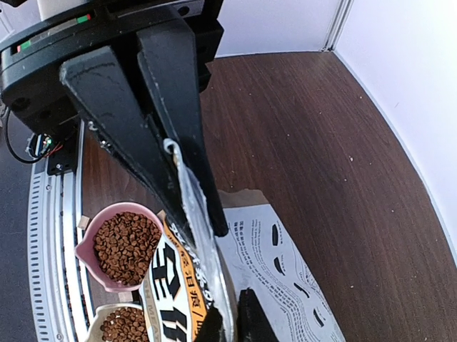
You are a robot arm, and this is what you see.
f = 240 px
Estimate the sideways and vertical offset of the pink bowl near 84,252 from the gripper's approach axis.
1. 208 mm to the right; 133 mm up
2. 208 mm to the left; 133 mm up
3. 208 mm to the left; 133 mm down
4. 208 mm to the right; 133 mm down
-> 3
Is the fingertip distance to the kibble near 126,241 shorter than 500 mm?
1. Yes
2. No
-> 1
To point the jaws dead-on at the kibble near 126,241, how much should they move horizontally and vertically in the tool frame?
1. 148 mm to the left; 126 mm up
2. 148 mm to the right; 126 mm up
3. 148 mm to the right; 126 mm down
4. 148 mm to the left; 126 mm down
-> 4
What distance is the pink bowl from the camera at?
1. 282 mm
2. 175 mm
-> 1
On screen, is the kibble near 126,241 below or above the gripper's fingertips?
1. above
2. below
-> 1
